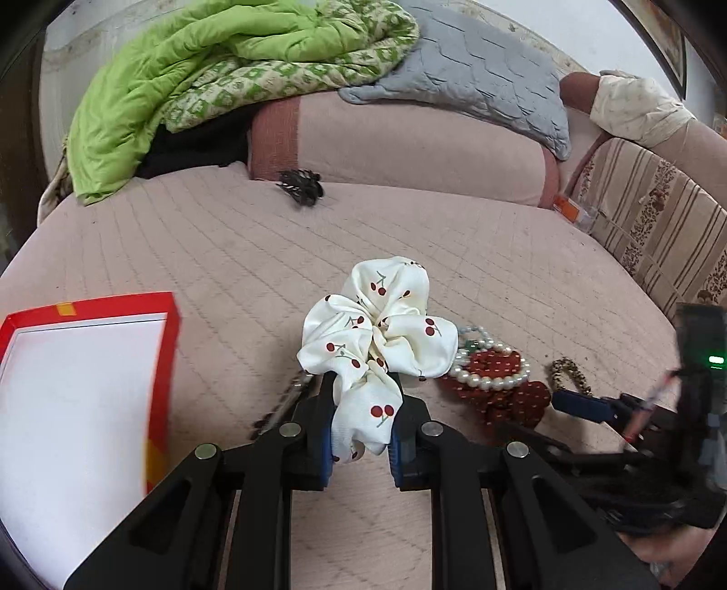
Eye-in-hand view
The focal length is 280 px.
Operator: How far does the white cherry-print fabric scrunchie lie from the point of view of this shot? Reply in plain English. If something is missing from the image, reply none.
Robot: 4.5 inches from the camera.
